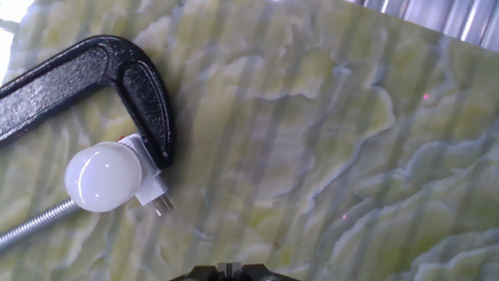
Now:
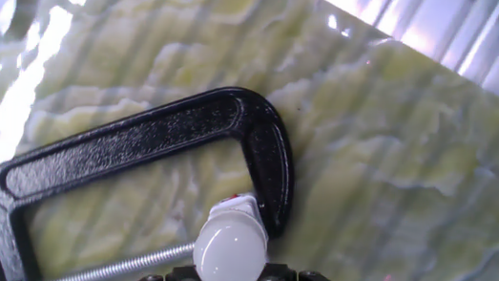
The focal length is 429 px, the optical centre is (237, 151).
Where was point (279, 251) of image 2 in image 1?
[175, 181]
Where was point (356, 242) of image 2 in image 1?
[243, 157]
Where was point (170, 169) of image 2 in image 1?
[58, 128]
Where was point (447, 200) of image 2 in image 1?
[314, 102]
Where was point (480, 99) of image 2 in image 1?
[324, 4]
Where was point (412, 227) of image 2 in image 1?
[289, 134]
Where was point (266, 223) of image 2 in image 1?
[154, 156]
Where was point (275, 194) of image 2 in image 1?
[157, 128]
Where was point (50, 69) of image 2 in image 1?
out of view
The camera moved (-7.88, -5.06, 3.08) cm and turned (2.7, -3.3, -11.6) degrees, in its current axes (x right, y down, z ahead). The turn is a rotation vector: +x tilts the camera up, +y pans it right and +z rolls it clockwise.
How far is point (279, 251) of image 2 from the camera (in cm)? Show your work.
Match in image 1: (175, 181)
Lens distortion: small
Without the rotation = (175, 181) rotated by (-2.7, 3.3, 11.6) degrees = (193, 190)
Disparity in x = 193 - 279 = -86 px
Pixels from centre = 193 - 237 = -44 px
Depth = (focal length * move right - pixels from centre * move ahead) / disparity = (429 * (-7.88) - (-44) * 3.08) / (-86) = (-3380.52 - (-135.52)) / (-86) = -3245 / (-86) = 37.7 cm
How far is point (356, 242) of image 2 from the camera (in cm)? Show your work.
Match in image 1: (243, 157)
Lens distortion: small
Without the rotation = (243, 157) rotated by (-2.7, 3.3, 11.6) degrees = (264, 181)
Disparity in x = 264 - 356 = -92 px
Pixels from centre = 264 - 237 = 27 px
Depth = (focal length * move right - pixels from centre * move ahead) / disparity = (429 * (-7.88) - 27 * 3.08) / (-92) = (-3380.52 - 83.16) / (-92) = -3463.68 / (-92) = 37.6 cm
